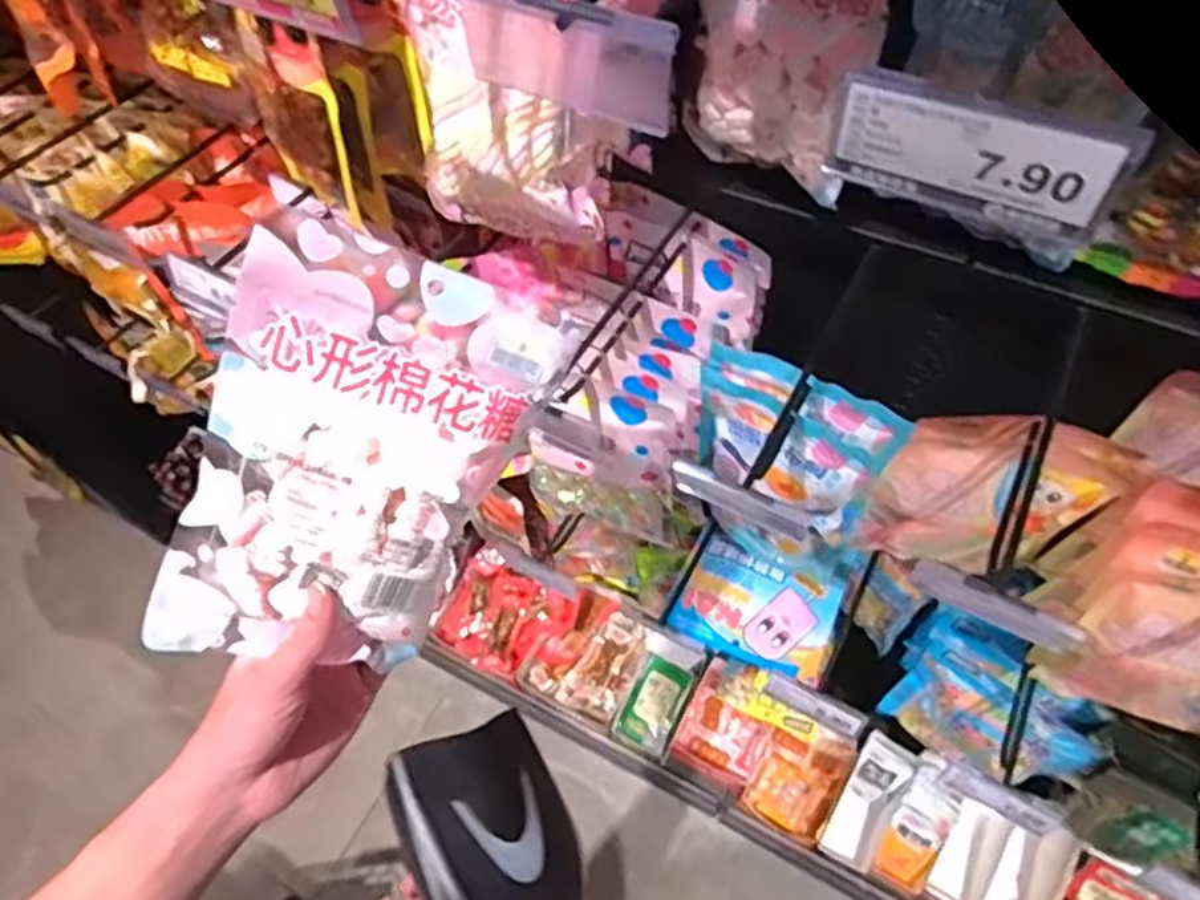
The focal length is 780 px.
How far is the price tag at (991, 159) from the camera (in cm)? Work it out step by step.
Endpoints: (836, 117), (1124, 184)
Actual size ≈ 10.4 cm
Size in the image = √((1124 − 836)² + (184 − 117)²) = 296 px
Depth = focal length × actual size ÷ size in the image = 780 × 10.4 ÷ 296 = 27.4 cm
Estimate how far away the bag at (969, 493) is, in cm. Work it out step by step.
Endpoints: (913, 425), (1151, 472)
Actual size ≈ 20.9 cm
Size in the image = √((1151 − 913)² + (472 − 425)²) = 243 px
Depth = focal length × actual size ÷ size in the image = 780 × 20.9 ÷ 243 = 67.1 cm
